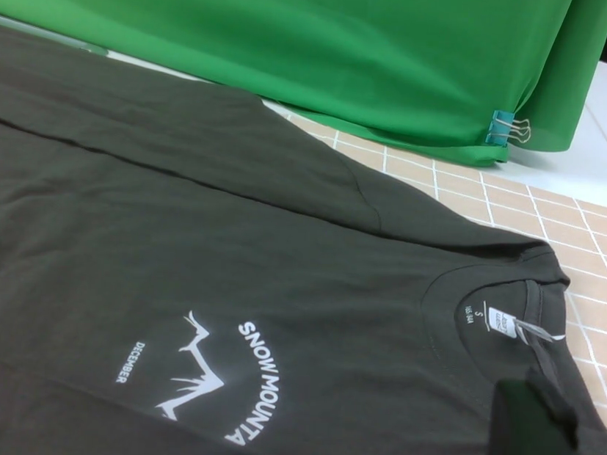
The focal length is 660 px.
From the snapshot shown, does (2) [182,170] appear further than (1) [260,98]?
No

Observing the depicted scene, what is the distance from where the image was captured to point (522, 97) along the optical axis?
1.851 feet

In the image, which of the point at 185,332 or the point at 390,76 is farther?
the point at 390,76

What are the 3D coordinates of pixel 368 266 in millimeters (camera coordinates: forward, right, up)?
(434, 43, -26)

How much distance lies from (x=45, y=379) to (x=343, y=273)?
7.38 inches

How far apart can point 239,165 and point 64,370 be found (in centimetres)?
23.4

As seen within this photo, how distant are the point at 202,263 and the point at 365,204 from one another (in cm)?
14.3

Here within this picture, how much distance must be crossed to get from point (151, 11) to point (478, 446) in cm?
47.3

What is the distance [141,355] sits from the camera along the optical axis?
13.00 inches

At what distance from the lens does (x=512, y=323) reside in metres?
0.408

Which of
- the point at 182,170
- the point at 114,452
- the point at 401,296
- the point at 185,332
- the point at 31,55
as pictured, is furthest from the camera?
the point at 31,55

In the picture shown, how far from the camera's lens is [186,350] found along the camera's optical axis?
0.340 meters

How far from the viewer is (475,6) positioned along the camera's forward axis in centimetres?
51.9

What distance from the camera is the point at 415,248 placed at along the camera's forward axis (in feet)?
1.519

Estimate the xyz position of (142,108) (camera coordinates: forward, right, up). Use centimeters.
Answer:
(54.5, -12.7, 9.5)

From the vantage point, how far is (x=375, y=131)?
0.598 meters

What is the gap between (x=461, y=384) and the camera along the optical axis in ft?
1.177

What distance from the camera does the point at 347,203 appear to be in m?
0.487

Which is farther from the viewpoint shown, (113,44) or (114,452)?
(113,44)

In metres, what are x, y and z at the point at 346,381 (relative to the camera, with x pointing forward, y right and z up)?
(0.344, 0.023, -0.081)

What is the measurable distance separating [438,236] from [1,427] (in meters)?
0.303

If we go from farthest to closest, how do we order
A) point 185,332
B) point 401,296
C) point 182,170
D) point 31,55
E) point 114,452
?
point 31,55 → point 182,170 → point 401,296 → point 185,332 → point 114,452
